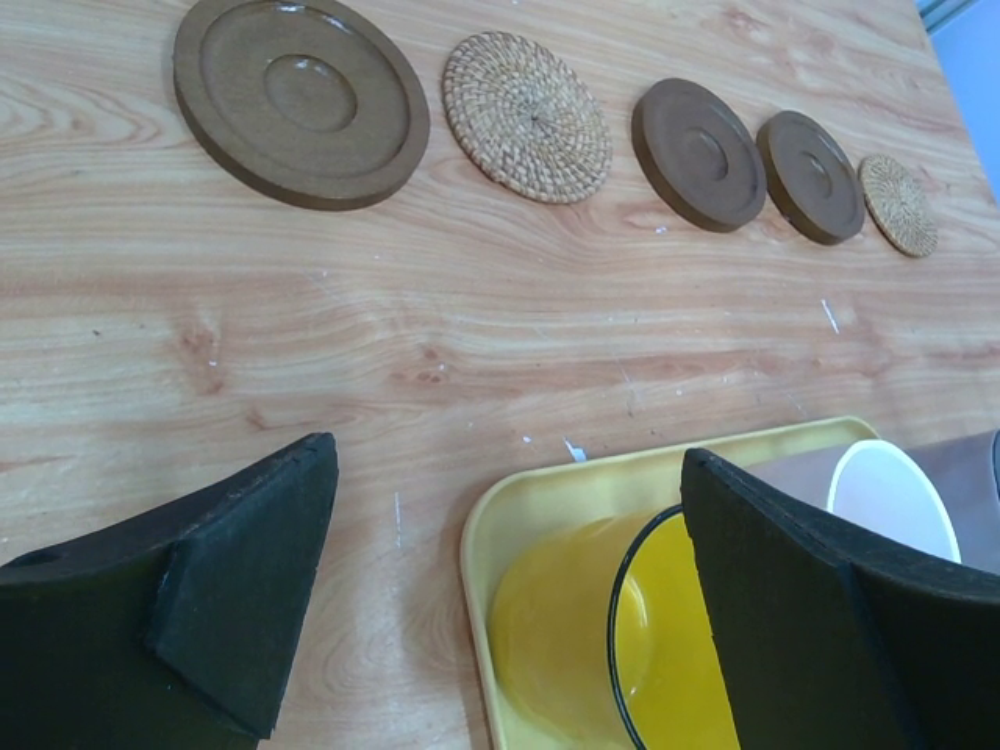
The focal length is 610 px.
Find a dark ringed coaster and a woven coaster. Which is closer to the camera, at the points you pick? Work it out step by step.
Dark ringed coaster: at (814, 186), depth: about 45.4 cm
Woven coaster: at (525, 117), depth: about 33.4 cm
Depths: 33.4 < 45.4
Closer to the camera: woven coaster
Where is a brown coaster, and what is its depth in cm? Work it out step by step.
Location: (300, 97)
Edge pixels: (180, 105), (427, 105)
Span in pixels = 427 - 180 = 247 px
Physical span: about 10.9 cm
Depth = focal length * physical span / span in pixels = 610 * 10.9 / 247 = 26.9 cm
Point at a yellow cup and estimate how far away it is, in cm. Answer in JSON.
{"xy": [602, 647], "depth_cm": 17.5}
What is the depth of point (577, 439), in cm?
29.4
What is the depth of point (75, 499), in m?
0.193
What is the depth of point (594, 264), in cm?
33.4
